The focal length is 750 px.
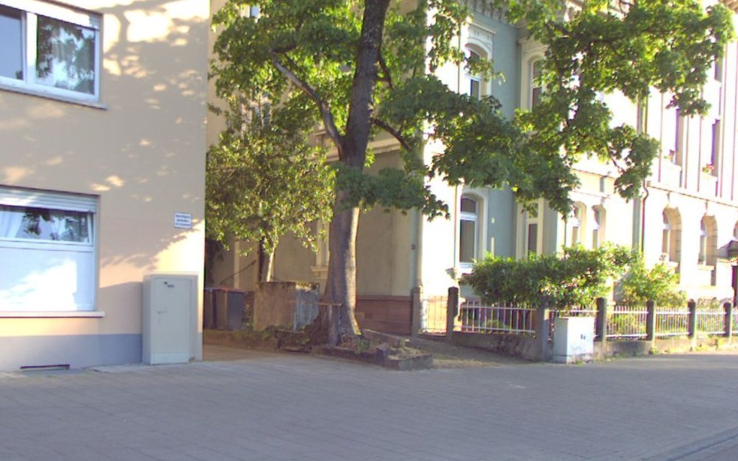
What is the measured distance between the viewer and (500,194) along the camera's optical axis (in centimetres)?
2212

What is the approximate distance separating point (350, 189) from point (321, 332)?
308 centimetres

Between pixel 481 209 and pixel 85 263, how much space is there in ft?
42.1

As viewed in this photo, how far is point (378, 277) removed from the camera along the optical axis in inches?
785

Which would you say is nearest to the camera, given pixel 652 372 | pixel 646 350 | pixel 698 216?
pixel 652 372

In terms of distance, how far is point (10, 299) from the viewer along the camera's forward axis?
10.3m

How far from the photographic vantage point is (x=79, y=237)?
1149 cm

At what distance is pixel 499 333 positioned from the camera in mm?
17326

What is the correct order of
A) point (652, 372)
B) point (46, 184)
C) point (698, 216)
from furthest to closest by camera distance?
point (698, 216), point (652, 372), point (46, 184)

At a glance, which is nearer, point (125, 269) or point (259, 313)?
point (125, 269)

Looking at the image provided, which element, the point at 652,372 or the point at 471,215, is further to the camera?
the point at 471,215

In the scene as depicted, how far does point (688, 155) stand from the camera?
3137cm

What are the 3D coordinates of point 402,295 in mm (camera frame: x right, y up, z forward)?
(802, -1597, 19156)

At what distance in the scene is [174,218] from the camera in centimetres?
1234

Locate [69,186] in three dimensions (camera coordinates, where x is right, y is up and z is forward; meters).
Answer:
(-4.56, 0.68, 10.95)

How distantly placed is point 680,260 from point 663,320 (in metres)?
11.0

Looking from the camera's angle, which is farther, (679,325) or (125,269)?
(679,325)

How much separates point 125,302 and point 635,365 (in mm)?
10730

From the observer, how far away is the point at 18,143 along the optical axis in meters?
10.4

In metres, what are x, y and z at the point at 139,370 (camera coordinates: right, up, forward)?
(-3.42, -1.99, 10.62)

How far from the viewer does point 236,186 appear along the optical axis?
58.1ft

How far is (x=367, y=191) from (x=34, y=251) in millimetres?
5764

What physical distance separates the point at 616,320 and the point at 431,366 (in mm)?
11090
